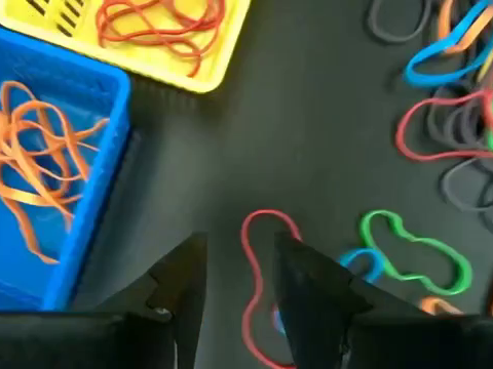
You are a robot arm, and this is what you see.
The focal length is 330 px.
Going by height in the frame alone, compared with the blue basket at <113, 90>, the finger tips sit lower.
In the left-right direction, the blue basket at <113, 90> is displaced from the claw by 6 cm left.
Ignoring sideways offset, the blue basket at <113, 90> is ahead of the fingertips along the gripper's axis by 8 cm.
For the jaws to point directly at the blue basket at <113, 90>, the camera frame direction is up.
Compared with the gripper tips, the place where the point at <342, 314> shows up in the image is lower.
